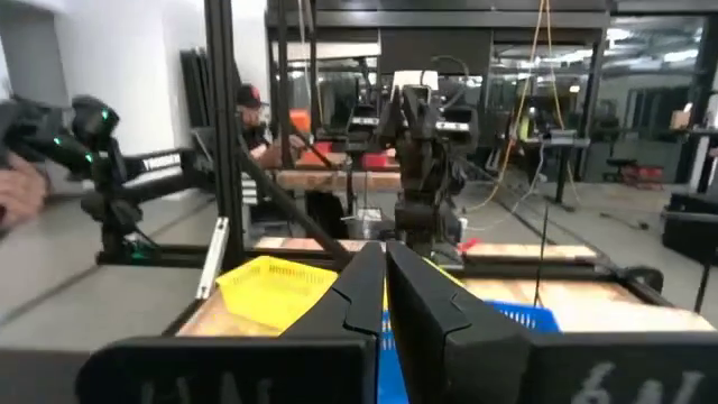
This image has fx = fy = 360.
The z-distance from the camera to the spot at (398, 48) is 13.9 ft.
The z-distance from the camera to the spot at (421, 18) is 13.5 ft.
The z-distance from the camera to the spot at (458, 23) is 13.4 ft.
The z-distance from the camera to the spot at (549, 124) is 13.7 ft.
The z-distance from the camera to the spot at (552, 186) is 13.9 ft.
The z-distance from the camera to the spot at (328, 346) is 0.1 ft.
